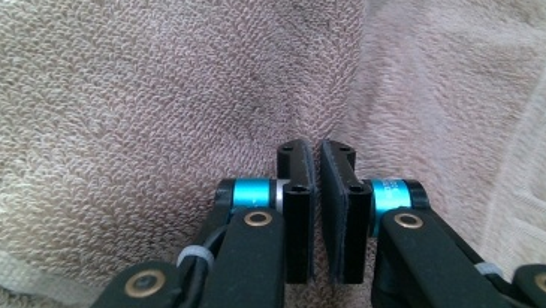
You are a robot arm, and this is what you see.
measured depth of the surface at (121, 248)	10 cm
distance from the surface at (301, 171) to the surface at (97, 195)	7 cm
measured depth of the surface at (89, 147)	10 cm
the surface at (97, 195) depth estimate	11 cm
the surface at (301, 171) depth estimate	9 cm
